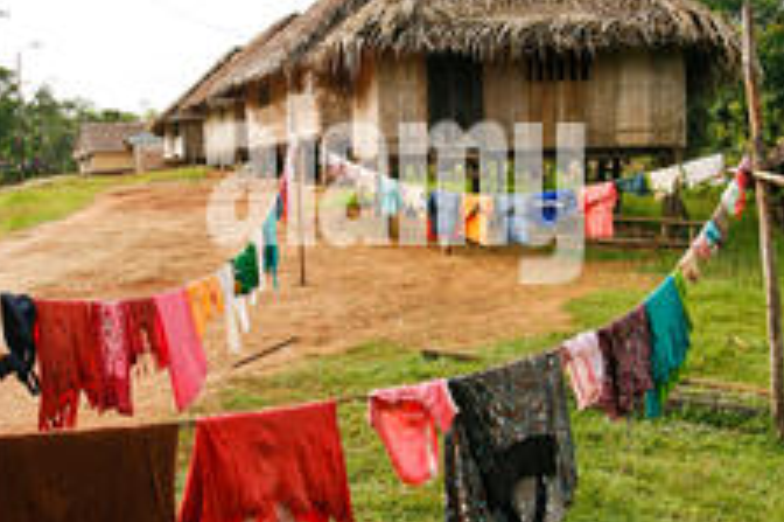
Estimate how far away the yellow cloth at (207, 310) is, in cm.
491.0
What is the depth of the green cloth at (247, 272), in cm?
581.6
